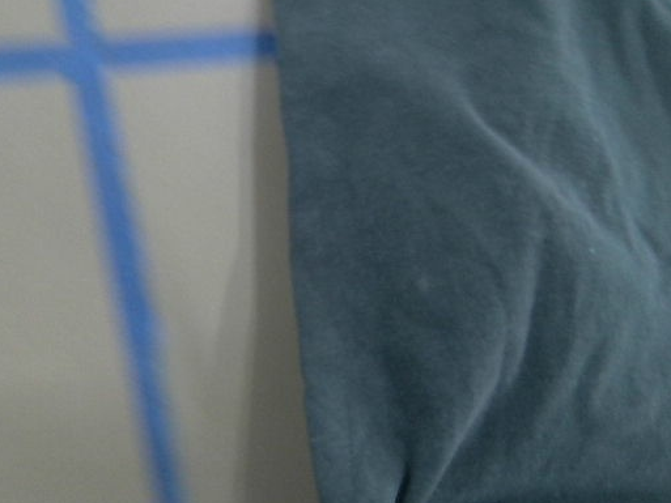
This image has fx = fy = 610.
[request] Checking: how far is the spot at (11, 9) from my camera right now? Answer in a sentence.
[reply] Looking through the camera, the spot at (11, 9) is about 173 millimetres away.
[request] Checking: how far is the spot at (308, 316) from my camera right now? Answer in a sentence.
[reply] Looking through the camera, the spot at (308, 316) is about 175 millimetres away.
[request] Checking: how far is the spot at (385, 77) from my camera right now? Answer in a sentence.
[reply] Looking through the camera, the spot at (385, 77) is about 191 millimetres away.
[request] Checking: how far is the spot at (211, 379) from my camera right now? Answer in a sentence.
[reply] Looking through the camera, the spot at (211, 379) is about 174 millimetres away.
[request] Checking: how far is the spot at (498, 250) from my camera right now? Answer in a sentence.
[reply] Looking through the camera, the spot at (498, 250) is about 181 millimetres away.
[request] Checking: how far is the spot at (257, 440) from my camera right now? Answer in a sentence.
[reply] Looking through the camera, the spot at (257, 440) is about 174 millimetres away.
